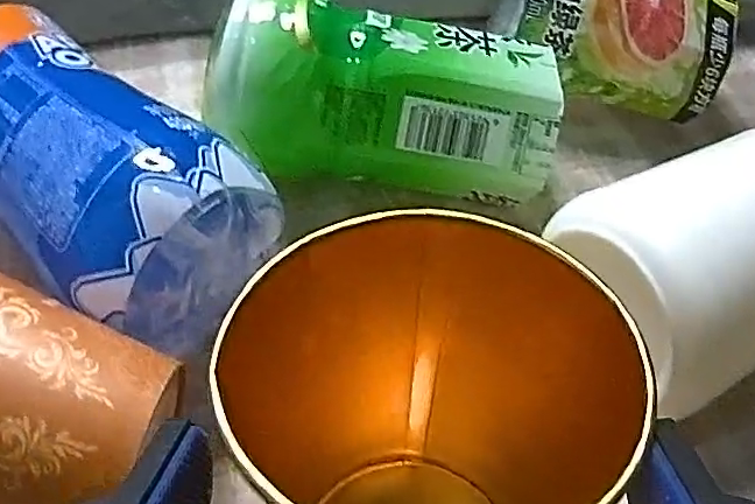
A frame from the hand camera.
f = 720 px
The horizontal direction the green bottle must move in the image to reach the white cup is right.
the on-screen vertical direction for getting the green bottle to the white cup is down
